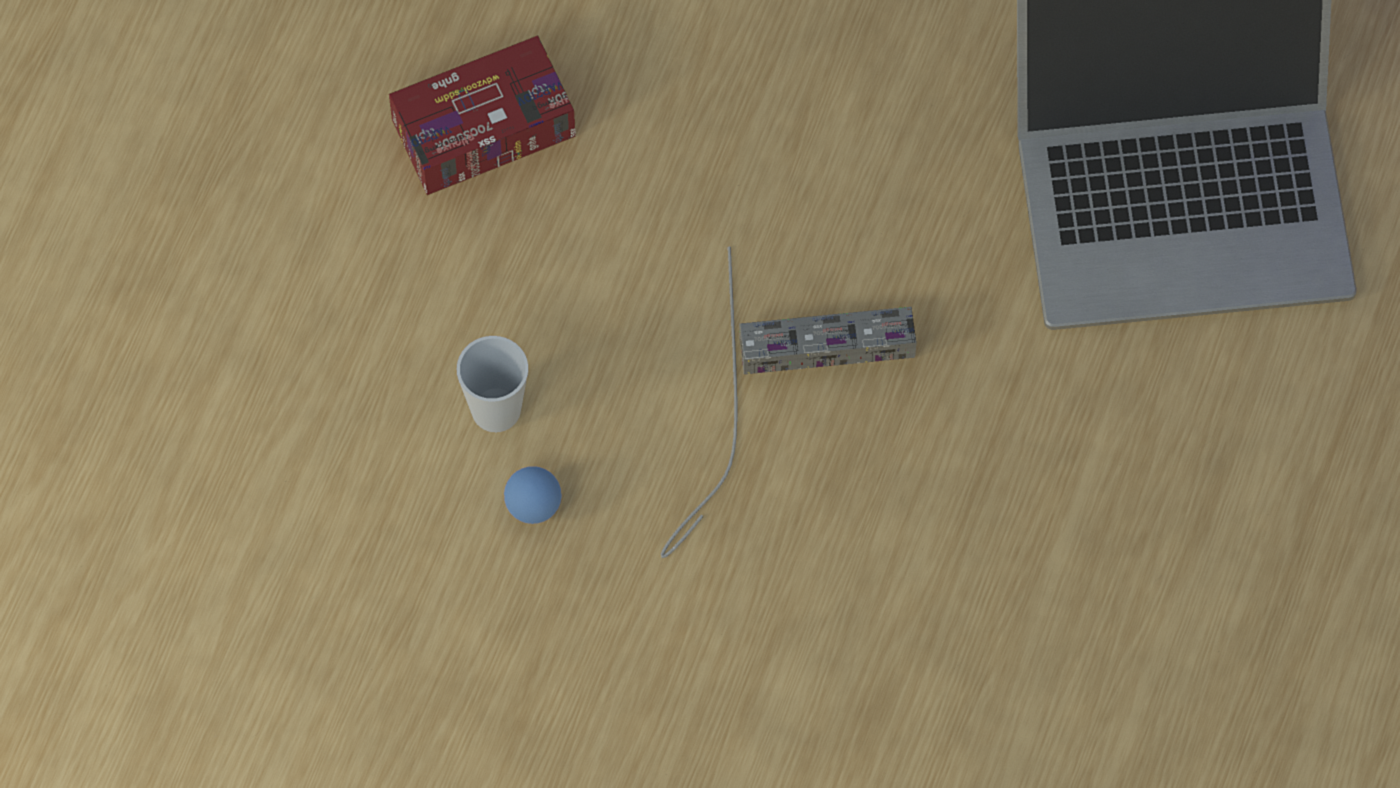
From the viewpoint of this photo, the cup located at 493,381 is seventeen feet away.
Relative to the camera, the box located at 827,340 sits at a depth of seventeen feet.
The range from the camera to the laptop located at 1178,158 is seventeen feet.
